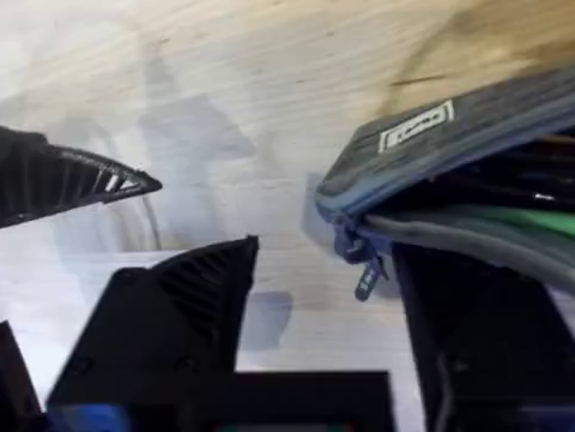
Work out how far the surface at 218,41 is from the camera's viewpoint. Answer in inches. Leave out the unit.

11.1

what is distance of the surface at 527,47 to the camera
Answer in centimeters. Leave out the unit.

20.6

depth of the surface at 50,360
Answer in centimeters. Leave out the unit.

44.2

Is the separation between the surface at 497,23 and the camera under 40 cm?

Yes

